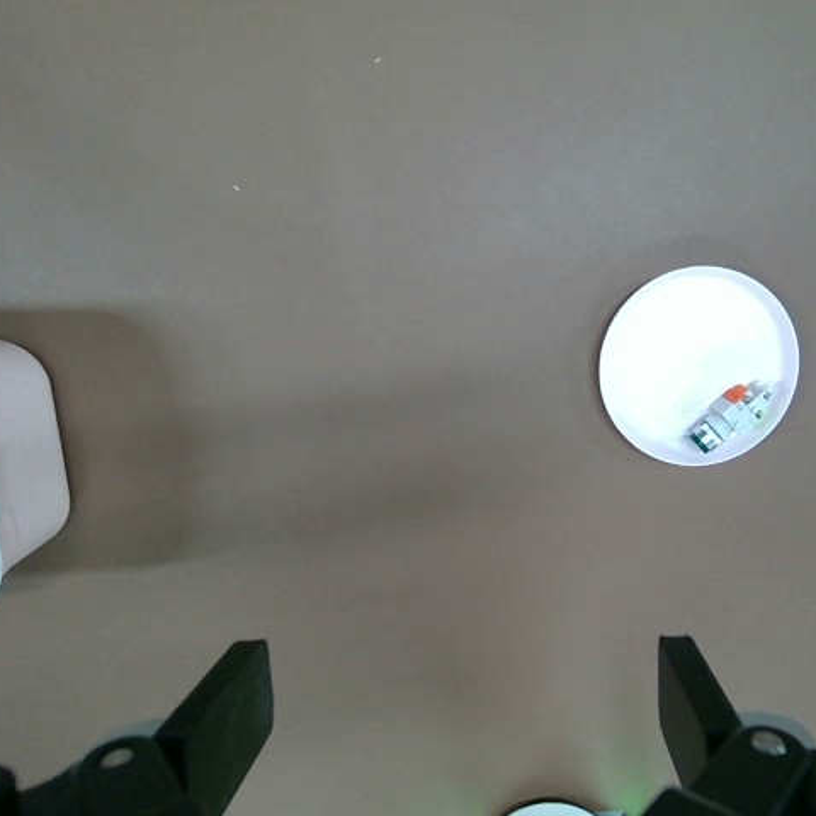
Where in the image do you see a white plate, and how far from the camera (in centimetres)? (675, 349), 61cm
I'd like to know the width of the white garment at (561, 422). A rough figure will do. I can't see the white garment here.
